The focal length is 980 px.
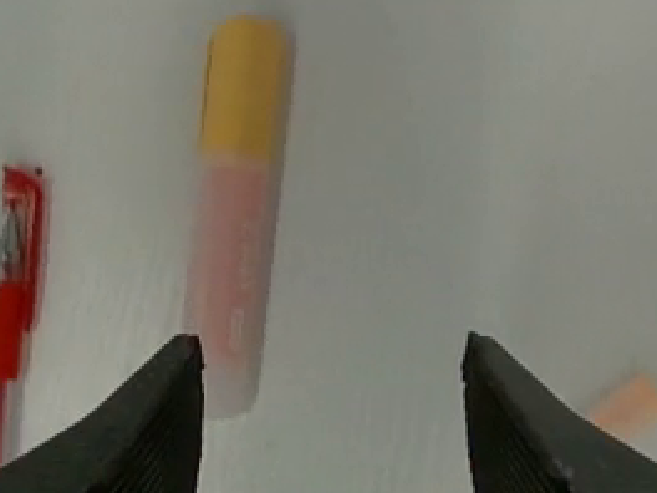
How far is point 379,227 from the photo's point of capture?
29.2 cm

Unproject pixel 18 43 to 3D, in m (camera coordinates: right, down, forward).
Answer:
(-0.098, -0.064, 0.307)

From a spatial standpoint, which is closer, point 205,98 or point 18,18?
point 205,98

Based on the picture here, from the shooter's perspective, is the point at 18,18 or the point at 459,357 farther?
the point at 18,18

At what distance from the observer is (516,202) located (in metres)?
0.289

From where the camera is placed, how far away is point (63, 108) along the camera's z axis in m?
0.304

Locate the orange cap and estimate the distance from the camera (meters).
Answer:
[245,90], 0.283 meters

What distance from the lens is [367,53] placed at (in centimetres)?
29.6

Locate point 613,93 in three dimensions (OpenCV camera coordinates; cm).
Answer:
(8.5, -4.6, 28.7)

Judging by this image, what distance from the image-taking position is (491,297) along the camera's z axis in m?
0.288

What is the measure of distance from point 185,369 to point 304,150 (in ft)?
0.555

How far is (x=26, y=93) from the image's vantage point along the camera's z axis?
306 millimetres

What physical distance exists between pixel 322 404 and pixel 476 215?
0.238 feet

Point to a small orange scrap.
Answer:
(625,404)

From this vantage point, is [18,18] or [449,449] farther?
[18,18]

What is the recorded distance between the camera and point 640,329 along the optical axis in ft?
0.928

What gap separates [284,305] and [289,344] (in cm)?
1.2

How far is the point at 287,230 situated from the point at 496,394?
0.590 feet

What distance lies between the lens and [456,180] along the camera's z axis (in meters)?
0.291
